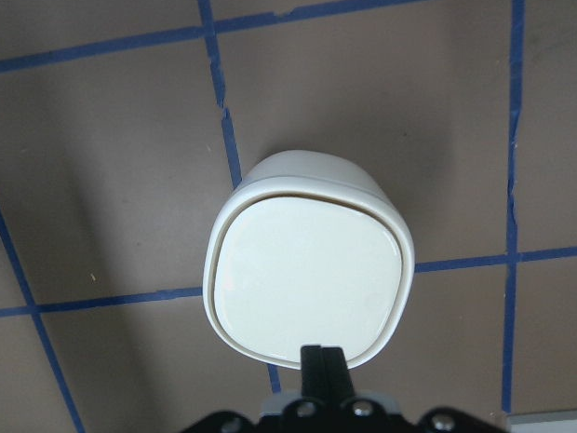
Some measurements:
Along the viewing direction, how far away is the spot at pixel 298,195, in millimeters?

253

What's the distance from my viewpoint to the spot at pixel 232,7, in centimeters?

34.1

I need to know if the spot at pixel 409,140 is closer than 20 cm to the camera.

No.

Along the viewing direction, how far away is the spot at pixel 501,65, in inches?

13.6

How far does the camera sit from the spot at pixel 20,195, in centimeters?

40.7

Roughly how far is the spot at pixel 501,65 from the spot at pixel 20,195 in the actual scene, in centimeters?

44.1

